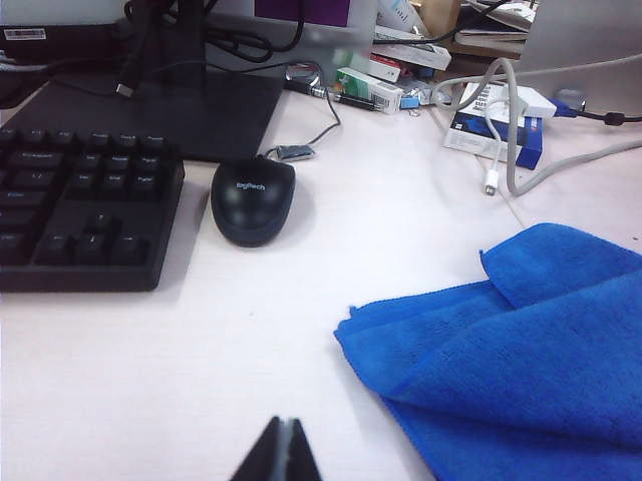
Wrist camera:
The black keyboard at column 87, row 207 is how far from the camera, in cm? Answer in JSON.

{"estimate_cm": 30}

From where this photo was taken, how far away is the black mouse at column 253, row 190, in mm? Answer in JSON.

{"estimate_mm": 324}

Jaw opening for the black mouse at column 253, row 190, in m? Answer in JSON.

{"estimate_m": 0.06}

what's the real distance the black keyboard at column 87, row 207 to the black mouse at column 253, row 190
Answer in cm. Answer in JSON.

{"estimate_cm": 11}

